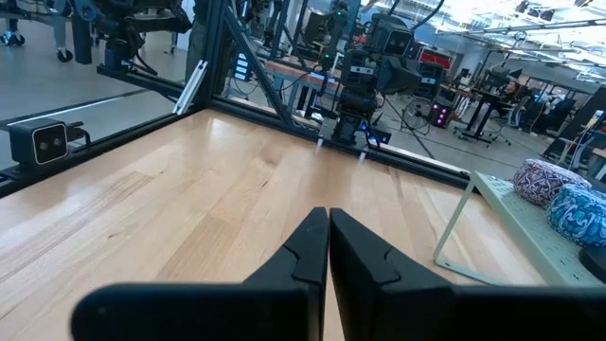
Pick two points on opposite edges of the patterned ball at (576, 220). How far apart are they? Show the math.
Actual size ≈ 5.1 cm
Edges: (576, 185), (576, 242)
Size in pixels = 242 - 185 = 57 px
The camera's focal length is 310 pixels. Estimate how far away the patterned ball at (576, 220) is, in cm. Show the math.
Distance from the camera = focal length · actual size / size in pixels = 310 · 5.1 / 57 = 27.7 cm
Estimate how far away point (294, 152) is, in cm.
65.7
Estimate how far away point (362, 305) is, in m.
0.070
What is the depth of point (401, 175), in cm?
70.7
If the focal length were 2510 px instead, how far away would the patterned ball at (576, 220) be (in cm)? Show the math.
Distance from the camera = focal length · actual size / size in pixels = 2510 · 5.1 / 57 = 224.6 cm
